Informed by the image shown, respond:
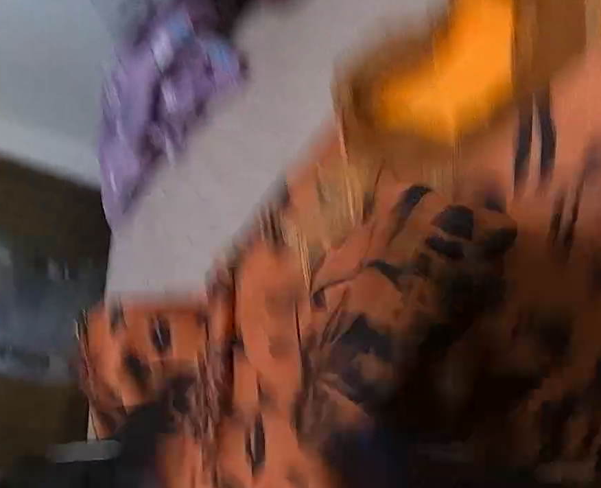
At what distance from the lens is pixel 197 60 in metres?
0.459

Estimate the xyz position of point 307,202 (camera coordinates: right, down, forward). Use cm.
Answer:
(0.4, -2.4, 24.7)

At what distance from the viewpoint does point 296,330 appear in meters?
0.217

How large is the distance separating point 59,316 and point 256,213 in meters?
0.964

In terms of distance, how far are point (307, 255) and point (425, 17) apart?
15.7 centimetres

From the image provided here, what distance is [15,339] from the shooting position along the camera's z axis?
91.0cm

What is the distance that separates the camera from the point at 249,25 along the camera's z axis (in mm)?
514

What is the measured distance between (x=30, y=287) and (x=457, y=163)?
1.152 m

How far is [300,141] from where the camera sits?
0.951 feet

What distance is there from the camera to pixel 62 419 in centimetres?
91.1

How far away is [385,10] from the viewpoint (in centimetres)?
25.4

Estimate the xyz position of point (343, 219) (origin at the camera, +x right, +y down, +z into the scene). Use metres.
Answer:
(0.022, -0.012, 0.213)

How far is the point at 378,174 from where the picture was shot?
0.671ft

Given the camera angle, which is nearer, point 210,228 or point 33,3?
point 210,228

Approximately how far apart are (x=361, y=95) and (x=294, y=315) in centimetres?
12.6

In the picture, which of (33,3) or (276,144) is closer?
(276,144)

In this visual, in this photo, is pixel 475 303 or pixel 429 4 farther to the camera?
pixel 429 4
